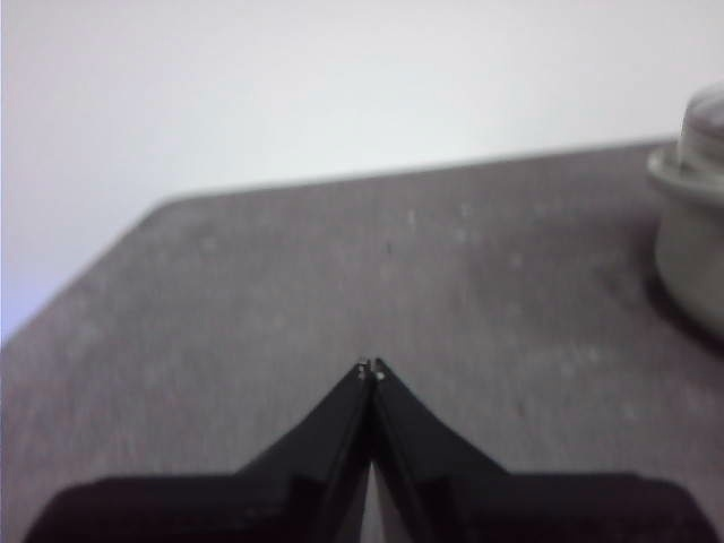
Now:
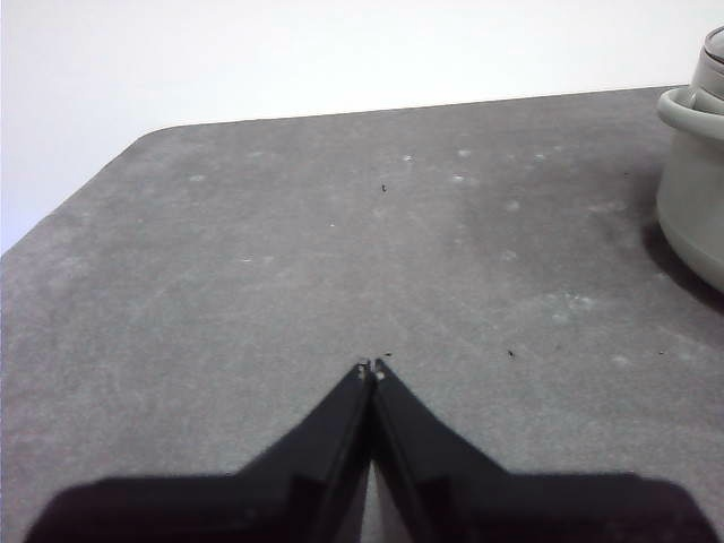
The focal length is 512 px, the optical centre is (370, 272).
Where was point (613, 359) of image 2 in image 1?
[622, 411]
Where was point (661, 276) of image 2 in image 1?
[663, 327]
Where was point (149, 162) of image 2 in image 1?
[164, 229]
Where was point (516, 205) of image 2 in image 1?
[519, 260]
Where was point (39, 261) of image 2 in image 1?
[57, 330]
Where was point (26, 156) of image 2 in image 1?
[46, 227]
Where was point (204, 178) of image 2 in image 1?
[216, 243]
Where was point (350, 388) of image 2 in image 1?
on the gripper
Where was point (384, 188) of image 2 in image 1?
[389, 248]
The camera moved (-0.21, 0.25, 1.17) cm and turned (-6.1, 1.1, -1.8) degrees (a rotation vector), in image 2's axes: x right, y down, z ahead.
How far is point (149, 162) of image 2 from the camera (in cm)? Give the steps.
In image 1: (164, 229)
Lens distortion: small
Without the rotation = (164, 229) rotated by (6.1, -1.1, 1.8) degrees = (152, 166)
Shift in y = 166 - 162 = 4 px, too small to triangulate
Estimated depth: about 66.0 cm
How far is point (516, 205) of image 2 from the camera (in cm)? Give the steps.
In image 1: (519, 260)
Lens distortion: small
Without the rotation = (519, 260) rotated by (6.1, -1.1, 1.8) degrees = (511, 210)
Shift in x = 511 - 516 = -5 px, too small to triangulate
Estimated depth: about 46.7 cm
